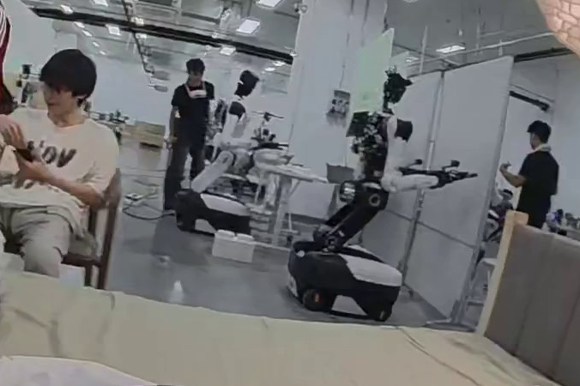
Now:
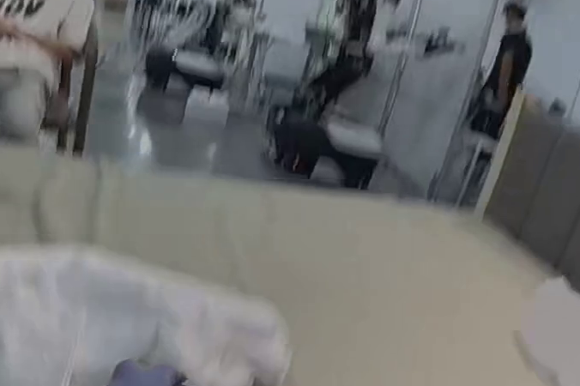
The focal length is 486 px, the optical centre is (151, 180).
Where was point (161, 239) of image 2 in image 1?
[161, 359]
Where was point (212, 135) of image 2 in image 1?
[237, 272]
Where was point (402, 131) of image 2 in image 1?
[424, 262]
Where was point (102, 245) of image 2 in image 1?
[107, 363]
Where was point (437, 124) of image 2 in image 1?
[455, 252]
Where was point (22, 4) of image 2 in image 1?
[54, 154]
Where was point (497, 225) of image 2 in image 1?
[495, 341]
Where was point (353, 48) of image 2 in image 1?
[368, 185]
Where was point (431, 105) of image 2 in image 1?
[449, 234]
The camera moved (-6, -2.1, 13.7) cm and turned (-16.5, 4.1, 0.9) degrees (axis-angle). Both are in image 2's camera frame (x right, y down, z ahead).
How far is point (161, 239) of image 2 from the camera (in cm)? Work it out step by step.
Same point in image 1: (161, 359)
Lens distortion: too large to triangulate
Depth ~ 78.3 cm
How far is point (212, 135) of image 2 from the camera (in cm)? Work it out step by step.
Same point in image 1: (237, 272)
Lens distortion: small
With the camera's turn undone = (237, 272) rotated by (16.5, -4.1, -0.9) degrees = (201, 129)
Disparity in x = 201 - 212 = -11 px
Pixels from centre = 201 - 151 = 50 px
Depth = (focal length * move right - pixels from centre * move ahead) / disparity = (486 * (-6) - 50 * 13.7) / (-11) = (-2916 - 685) / (-11) = -3601 / (-11) = 327.4 cm
